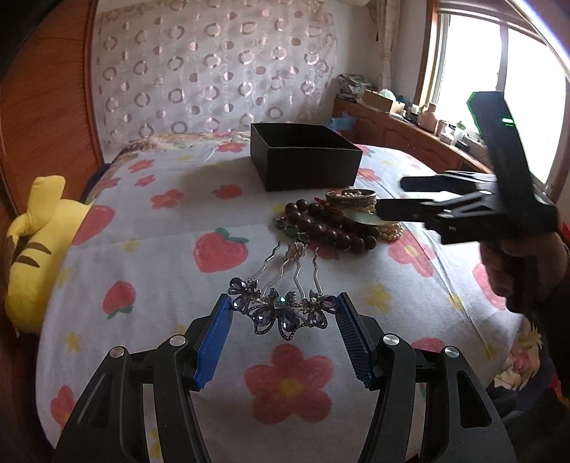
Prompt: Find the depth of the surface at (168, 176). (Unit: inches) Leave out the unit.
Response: 11.1

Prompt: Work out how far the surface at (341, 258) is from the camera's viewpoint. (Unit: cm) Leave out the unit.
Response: 19.3

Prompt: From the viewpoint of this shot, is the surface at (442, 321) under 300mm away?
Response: yes

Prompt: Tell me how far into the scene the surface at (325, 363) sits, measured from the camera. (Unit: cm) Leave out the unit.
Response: 12.4

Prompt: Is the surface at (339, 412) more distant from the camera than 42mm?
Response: yes

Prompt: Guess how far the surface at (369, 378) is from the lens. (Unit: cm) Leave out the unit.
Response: 5.8

